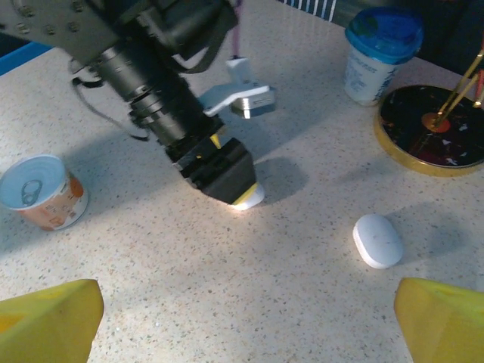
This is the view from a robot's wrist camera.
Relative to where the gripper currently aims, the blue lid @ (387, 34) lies 18.3cm to the right and 7.9cm up.
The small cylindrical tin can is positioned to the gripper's left.
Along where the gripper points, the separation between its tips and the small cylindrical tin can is 22.3cm.
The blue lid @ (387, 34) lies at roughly 37.8cm from the camera.
